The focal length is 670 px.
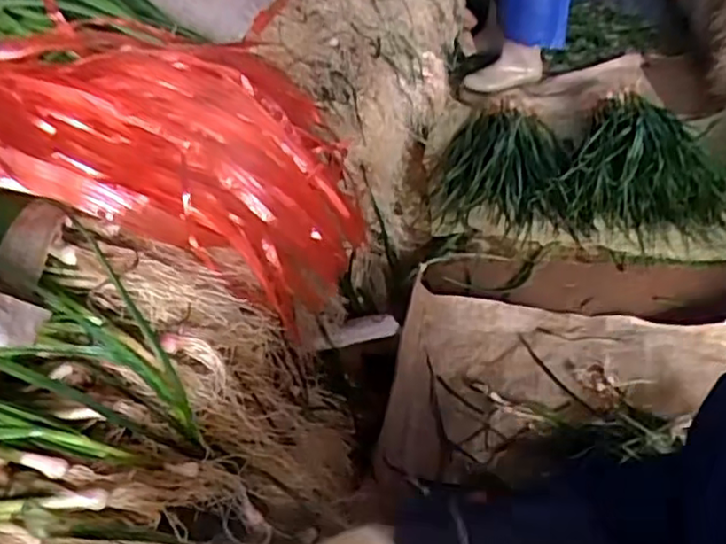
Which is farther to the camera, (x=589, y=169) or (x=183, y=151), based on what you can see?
(x=589, y=169)

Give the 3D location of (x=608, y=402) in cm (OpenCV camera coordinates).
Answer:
(37.9, 20.2, 102.1)

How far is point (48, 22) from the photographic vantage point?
0.672 metres

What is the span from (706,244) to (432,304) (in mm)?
622

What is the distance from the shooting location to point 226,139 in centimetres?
64.2

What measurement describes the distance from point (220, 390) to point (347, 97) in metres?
0.594

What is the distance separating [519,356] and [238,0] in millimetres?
687

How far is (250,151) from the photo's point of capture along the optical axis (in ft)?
2.130

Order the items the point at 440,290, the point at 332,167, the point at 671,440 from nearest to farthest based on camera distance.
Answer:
1. the point at 332,167
2. the point at 671,440
3. the point at 440,290

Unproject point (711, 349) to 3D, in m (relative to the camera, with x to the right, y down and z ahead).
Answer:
(0.590, 0.131, 1.112)

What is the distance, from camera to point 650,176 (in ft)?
4.725

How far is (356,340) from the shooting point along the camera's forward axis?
40.13 inches

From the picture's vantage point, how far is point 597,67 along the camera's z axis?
2079 millimetres

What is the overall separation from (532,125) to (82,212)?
53.71 inches

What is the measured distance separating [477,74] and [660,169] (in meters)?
0.734

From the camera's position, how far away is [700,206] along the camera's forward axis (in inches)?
55.69

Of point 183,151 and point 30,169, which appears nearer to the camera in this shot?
point 30,169

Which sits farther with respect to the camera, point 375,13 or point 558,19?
point 558,19

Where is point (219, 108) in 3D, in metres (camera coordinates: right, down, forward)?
(-0.134, -0.153, 0.639)

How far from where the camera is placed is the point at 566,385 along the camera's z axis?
1.058 metres

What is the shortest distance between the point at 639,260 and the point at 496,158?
37.9 centimetres

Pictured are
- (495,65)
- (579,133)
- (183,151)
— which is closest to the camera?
(183,151)

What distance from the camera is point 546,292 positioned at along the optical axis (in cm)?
124.7
